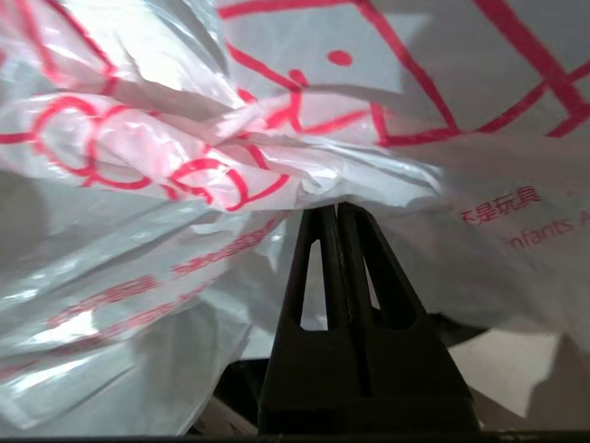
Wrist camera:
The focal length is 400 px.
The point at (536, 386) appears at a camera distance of 46.9 cm.
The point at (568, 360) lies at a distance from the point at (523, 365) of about 4.9 cm.
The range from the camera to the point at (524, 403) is 48.6 cm.
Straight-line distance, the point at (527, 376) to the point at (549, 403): 4.3 cm.
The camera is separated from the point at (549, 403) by 46.8 cm.
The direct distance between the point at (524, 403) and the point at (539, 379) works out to 4.5 cm.
